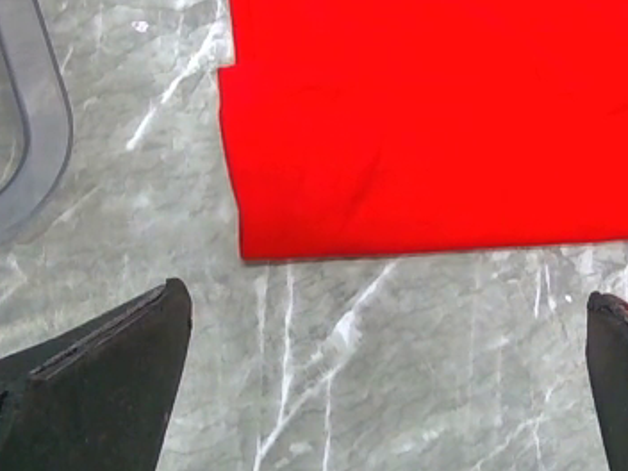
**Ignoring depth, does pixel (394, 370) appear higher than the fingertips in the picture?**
No

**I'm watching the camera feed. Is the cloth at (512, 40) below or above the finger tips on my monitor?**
Above

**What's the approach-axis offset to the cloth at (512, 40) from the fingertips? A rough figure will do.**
26 centimeters

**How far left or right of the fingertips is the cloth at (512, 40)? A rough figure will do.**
Right: 6 centimeters

